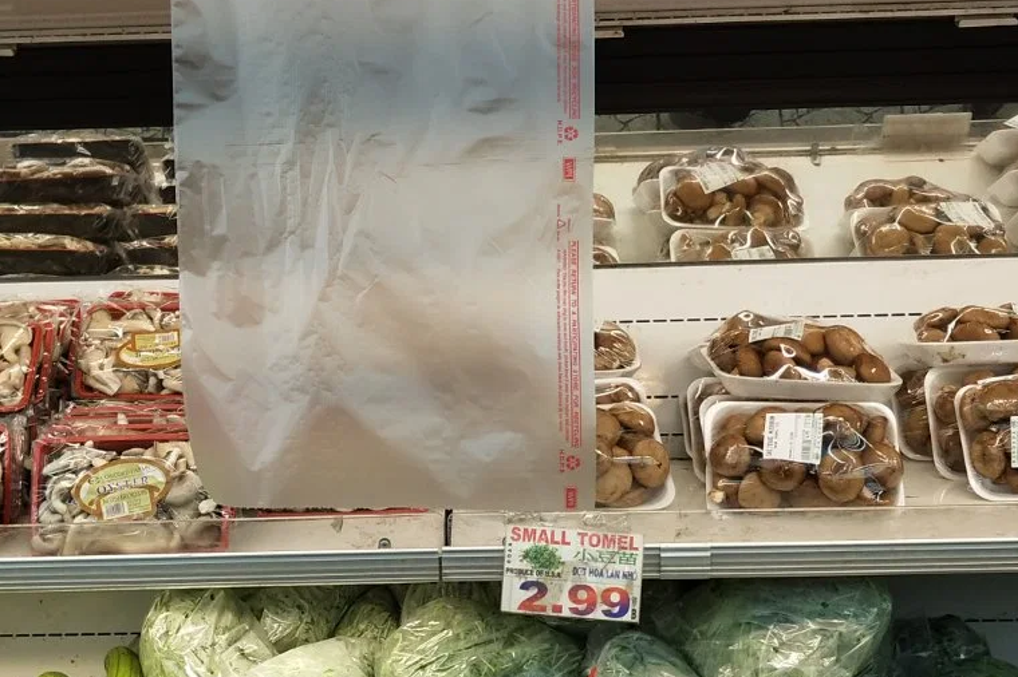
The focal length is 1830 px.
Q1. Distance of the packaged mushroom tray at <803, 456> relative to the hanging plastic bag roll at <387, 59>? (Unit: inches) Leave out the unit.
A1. 29.6

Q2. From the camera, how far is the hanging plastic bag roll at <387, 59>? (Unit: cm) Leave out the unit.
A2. 106.5

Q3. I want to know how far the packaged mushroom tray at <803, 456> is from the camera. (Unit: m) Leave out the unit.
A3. 1.683

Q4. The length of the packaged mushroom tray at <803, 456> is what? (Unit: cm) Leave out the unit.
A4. 18.0

